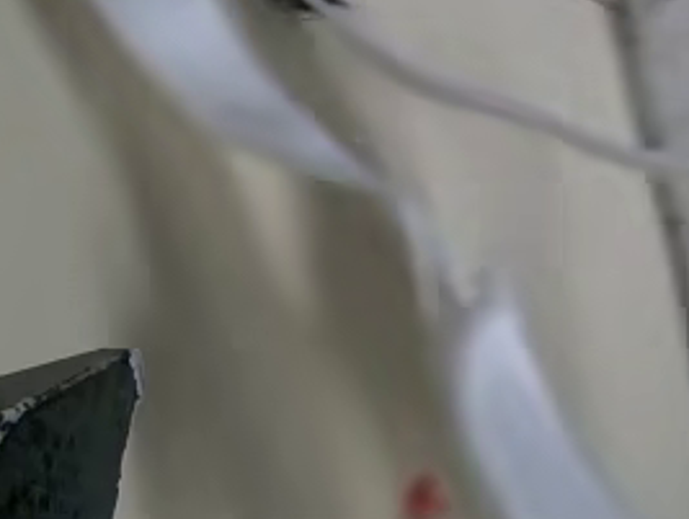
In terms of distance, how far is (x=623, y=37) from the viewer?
0.349 m

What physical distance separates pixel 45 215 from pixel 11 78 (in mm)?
17

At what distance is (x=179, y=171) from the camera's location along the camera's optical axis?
144 mm

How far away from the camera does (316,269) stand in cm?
16.5

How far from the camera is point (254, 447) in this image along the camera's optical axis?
14.3cm

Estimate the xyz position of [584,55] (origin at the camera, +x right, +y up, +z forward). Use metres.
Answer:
(0.074, 0.063, 0.313)

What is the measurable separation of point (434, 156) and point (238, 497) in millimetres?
94

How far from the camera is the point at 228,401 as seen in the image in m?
0.141

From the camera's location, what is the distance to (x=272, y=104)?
164 millimetres

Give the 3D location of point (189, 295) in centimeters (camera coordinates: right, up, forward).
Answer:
(-2.1, -0.5, 14.0)

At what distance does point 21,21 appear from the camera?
0.128m

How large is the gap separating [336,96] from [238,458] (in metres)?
0.073

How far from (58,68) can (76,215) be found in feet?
0.062

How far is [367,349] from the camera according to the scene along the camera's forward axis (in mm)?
170
